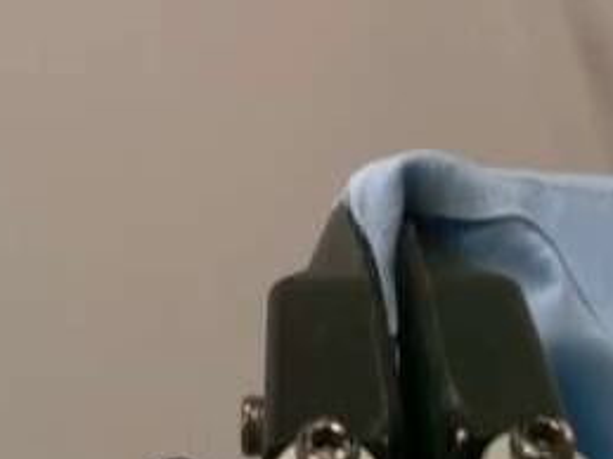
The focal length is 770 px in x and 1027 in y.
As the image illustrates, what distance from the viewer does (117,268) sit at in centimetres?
53.6

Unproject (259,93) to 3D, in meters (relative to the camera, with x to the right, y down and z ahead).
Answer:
(-0.038, -0.082, 0.624)

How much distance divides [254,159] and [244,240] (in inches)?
2.05

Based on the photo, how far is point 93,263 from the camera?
1.736 feet

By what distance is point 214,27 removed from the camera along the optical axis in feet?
2.035

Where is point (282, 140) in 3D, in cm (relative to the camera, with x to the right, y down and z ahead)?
(-1.9, -5.3, 62.4)

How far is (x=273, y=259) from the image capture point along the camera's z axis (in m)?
0.595

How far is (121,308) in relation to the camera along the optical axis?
52.9cm

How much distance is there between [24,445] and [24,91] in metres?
0.185

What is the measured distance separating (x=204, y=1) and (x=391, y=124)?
179mm

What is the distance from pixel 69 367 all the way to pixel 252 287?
143 millimetres

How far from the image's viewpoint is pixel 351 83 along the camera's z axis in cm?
67.6

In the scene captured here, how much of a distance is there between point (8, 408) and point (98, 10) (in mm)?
231

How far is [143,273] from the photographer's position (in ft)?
1.782

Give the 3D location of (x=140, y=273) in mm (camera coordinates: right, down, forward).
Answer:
(-117, 24, 542)

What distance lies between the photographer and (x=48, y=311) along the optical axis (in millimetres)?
507

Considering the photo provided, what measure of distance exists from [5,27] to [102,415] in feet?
0.708

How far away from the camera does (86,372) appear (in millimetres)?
509
